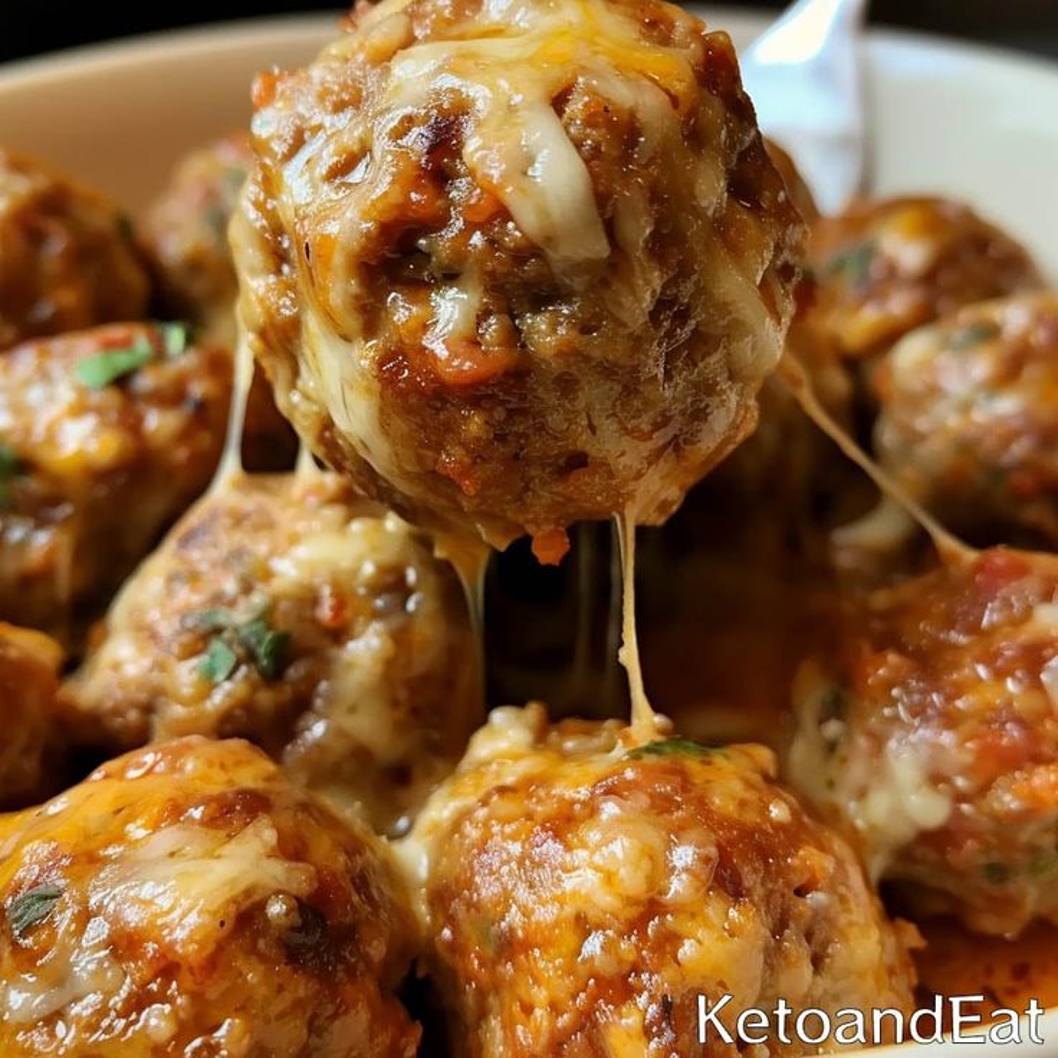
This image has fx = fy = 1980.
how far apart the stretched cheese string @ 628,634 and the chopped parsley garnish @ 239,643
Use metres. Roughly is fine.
Around 0.04 m, point to point.
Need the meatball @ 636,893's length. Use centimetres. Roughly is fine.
4 cm end to end.
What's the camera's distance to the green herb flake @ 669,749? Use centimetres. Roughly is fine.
Maybe 17 cm.
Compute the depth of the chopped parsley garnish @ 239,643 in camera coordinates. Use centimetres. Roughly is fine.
That's 18 cm.
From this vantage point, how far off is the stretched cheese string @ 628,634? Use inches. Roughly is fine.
7 in, roughly.
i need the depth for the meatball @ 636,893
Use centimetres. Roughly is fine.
It's about 15 cm away.
